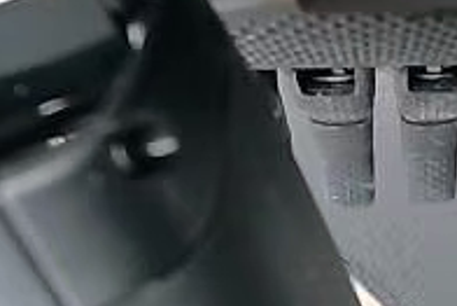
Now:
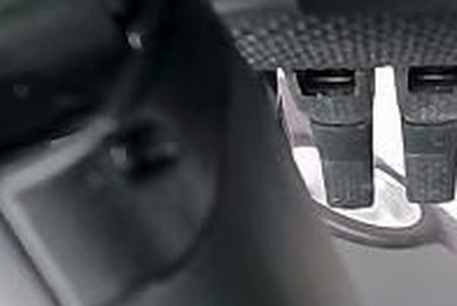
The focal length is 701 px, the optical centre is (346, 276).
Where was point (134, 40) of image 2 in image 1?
on the gripper
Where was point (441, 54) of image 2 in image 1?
on the gripper
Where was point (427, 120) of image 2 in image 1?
on the gripper
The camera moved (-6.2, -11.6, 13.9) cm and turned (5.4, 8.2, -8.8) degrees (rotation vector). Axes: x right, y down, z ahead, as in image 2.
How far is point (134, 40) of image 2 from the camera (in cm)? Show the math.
Same point in image 1: it moves with the camera, so can't triangulate
Depth by eye ~ 5.4 cm
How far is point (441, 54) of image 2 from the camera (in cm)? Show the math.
Same point in image 1: it moves with the camera, so can't triangulate
Depth by eye ~ 8.7 cm
